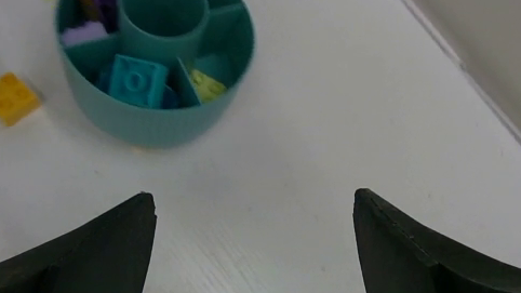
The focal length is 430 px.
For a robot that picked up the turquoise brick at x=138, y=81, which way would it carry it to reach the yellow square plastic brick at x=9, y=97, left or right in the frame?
Left
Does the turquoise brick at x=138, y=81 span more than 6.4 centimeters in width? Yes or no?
No
